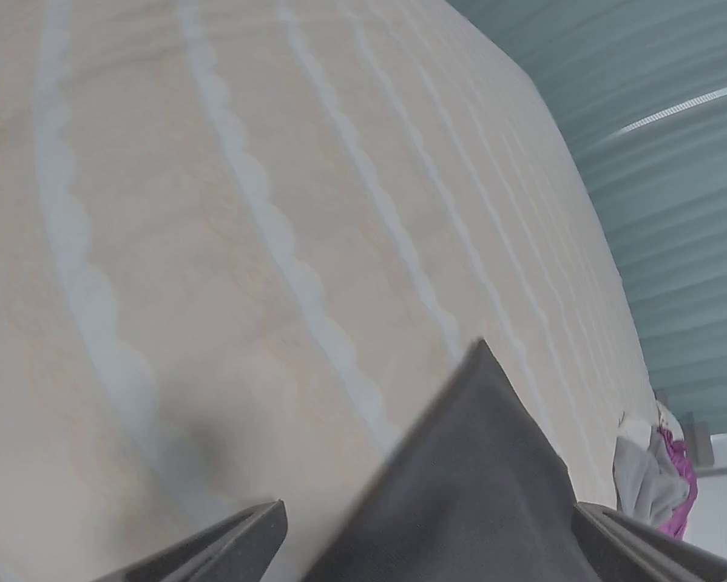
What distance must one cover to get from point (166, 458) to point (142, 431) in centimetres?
1.1

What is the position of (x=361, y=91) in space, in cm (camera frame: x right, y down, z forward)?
(-0.6, -14.8, 22.3)

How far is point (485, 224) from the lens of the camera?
273 millimetres

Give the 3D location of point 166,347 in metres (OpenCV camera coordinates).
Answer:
(-0.065, 0.016, 0.097)

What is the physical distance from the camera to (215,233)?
12.4 cm

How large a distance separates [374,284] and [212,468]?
111mm

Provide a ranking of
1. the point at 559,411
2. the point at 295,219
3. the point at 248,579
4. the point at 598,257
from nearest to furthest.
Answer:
the point at 248,579, the point at 295,219, the point at 559,411, the point at 598,257

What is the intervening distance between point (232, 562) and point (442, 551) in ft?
0.339

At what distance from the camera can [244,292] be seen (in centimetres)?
12.2

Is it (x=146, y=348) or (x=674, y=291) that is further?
(x=674, y=291)

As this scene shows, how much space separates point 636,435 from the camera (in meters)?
0.378

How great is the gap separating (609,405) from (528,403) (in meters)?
0.325

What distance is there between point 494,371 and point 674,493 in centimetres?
48.1

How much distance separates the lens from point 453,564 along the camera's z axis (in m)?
0.110

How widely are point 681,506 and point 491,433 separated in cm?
64.3

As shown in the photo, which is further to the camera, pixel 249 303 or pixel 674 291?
pixel 674 291

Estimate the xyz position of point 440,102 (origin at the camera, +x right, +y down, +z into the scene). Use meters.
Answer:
(0.071, -0.200, 0.309)

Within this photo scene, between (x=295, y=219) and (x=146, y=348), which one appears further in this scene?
(x=295, y=219)

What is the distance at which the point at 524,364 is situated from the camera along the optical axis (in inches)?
9.28

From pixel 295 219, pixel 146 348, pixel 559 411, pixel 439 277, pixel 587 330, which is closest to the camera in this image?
pixel 146 348

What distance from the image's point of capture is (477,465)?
144 mm

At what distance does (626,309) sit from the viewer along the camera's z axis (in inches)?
34.26

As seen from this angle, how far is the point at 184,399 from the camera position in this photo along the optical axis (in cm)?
9.4
